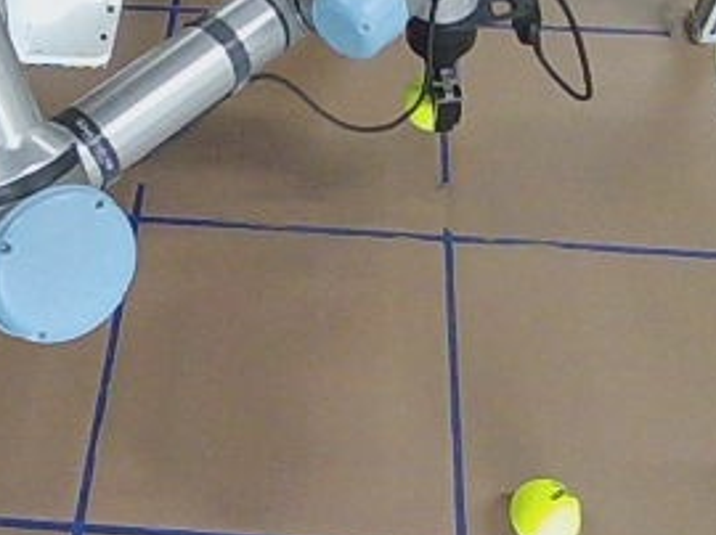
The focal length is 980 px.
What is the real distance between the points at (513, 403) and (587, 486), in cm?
11.8
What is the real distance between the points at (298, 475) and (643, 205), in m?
0.587
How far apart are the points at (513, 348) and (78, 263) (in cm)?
63.2
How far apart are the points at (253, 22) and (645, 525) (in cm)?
65.8
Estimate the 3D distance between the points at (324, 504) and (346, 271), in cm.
30.1
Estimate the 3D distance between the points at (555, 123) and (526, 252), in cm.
23.0
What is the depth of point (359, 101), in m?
1.374
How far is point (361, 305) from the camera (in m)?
1.184
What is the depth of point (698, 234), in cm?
124.4
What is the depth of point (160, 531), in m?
1.024
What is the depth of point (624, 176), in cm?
130.0
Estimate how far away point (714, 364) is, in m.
1.135
